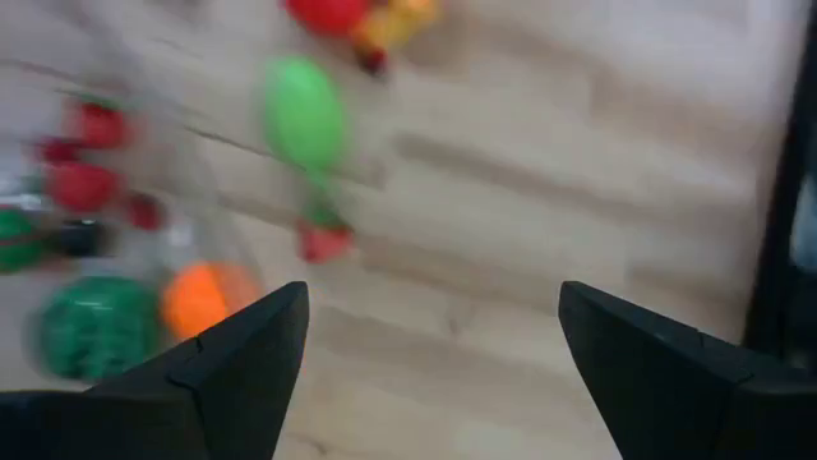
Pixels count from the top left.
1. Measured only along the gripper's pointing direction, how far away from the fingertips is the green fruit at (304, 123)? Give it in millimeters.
160 mm
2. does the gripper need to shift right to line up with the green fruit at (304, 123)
no
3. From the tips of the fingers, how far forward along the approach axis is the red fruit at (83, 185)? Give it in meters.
0.152 m
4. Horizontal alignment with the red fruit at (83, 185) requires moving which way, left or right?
left
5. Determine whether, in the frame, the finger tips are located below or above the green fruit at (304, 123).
below
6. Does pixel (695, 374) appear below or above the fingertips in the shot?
below
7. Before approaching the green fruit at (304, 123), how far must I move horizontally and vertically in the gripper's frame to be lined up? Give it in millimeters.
left by 72 mm / up by 26 mm
